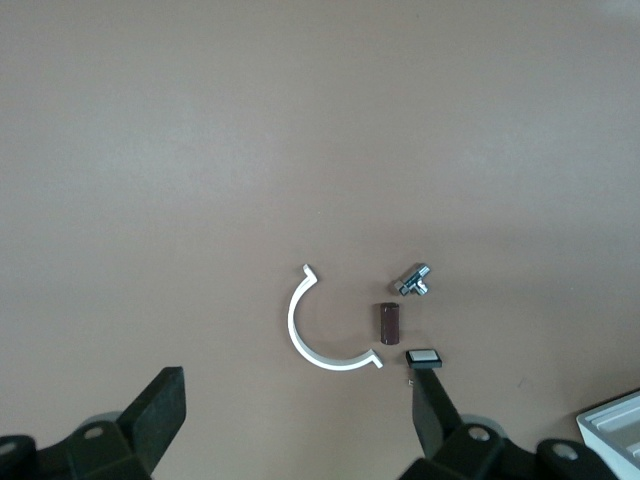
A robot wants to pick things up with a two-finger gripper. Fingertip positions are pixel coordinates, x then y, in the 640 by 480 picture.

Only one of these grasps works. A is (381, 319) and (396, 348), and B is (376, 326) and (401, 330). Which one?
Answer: B

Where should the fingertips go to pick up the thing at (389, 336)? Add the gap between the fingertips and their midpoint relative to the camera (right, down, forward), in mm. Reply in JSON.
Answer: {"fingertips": [[374, 322], [402, 321]], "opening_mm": 45, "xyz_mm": [103, 123, 616]}

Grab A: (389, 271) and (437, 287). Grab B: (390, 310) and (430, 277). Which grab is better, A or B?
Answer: A

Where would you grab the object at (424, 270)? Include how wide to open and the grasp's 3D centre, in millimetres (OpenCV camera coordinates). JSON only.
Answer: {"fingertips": [[404, 268], [425, 296]], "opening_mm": 57, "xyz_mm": [145, 60, 610]}

